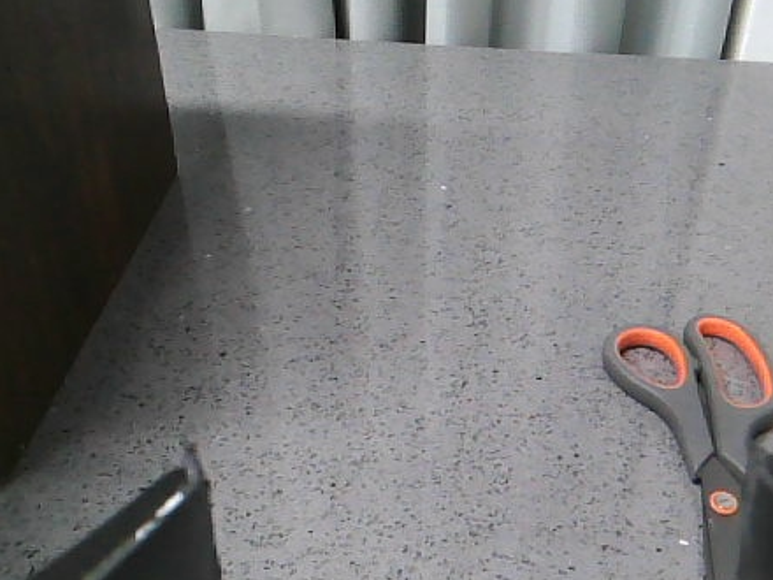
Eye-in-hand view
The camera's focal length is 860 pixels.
The left-right offset of the scissors with respect to the end effector is 10.2 cm right.
The camera is separated from the scissors by 36.7 cm.
